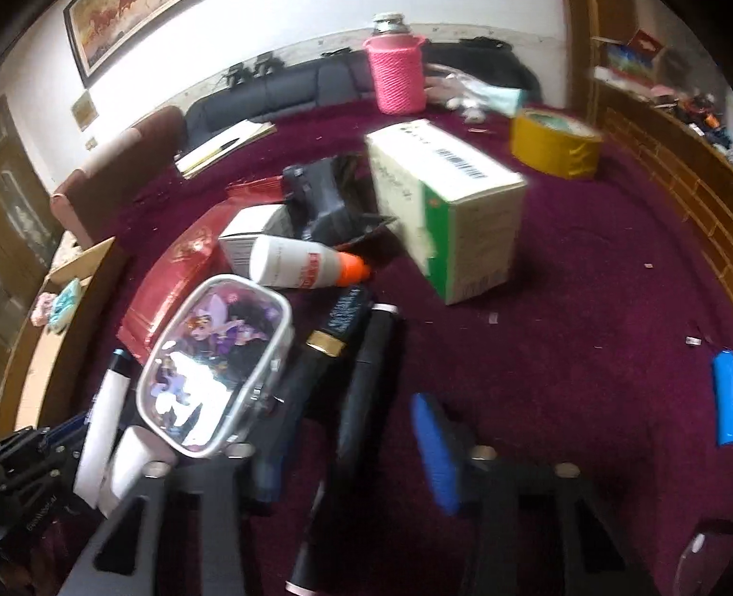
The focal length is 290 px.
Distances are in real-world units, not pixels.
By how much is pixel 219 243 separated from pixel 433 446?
0.601ft

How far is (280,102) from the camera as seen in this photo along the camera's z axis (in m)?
1.146

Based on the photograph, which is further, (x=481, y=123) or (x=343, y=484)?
(x=481, y=123)

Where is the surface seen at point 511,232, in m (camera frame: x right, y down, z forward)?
(0.074, -0.034, 0.134)

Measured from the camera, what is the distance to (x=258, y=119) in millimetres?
1197

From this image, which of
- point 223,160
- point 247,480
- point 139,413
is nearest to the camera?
point 247,480

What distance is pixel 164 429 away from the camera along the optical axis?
0.108m

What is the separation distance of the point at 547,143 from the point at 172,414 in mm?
375

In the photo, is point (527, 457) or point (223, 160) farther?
point (223, 160)

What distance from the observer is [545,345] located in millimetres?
137

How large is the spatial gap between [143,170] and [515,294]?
1743mm

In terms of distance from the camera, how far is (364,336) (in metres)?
0.151

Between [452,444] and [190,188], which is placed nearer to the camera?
[452,444]

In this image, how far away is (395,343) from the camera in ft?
0.506

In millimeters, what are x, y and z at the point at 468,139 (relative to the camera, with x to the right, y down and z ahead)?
(128, -202, 316)

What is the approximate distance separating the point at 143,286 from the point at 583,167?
1.398ft

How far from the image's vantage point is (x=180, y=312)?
0.147m

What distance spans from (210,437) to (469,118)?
0.470 m

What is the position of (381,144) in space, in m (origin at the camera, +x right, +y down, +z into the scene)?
(0.009, -0.093, 0.161)

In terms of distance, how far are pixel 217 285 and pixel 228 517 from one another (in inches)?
5.38

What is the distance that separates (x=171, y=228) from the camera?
30.7 centimetres

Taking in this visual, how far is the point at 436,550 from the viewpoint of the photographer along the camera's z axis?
85mm

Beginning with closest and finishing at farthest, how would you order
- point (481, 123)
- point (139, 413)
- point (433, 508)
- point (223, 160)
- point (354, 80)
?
point (433, 508) → point (139, 413) → point (481, 123) → point (223, 160) → point (354, 80)
